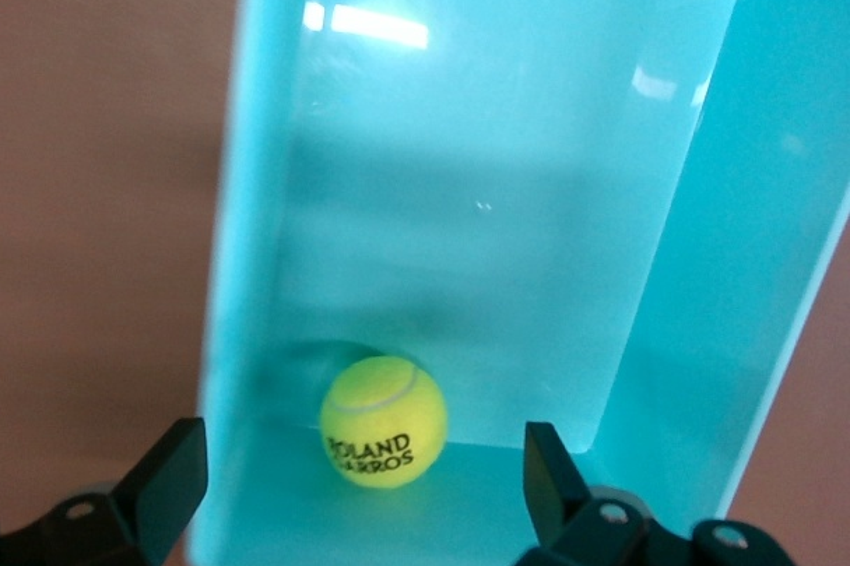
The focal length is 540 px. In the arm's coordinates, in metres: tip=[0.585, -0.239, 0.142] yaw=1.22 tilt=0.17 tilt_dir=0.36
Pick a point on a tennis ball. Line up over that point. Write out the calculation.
Tennis ball: pixel (382, 421)
Spot straight below the gripper: (354, 282)
Gap right in the picture ≈ 0.010 m
Gap up in the picture ≈ -0.055 m
Picture right, in the arm's axes = (cos(yaw), sin(yaw)) = (cos(1.22), sin(1.22)) = (0.344, 0.939)
Picture up, in the arm's axes = (-sin(yaw), cos(yaw)) = (-0.939, 0.344)
Move = gap right × picture right + gap up × picture up = 0.010 × (0.344, 0.939) + (-0.055) × (-0.939, 0.344) = (0.055, -0.010) m
Goal = tip + move = (0.585, -0.239) + (0.055, -0.010) = (0.640, -0.249) m
Distance to move = √(0.055² + (-0.010)²) = 0.056 m
Lined up before moving (within 0.02 m)? 0.056 ≥ 0.02, so no
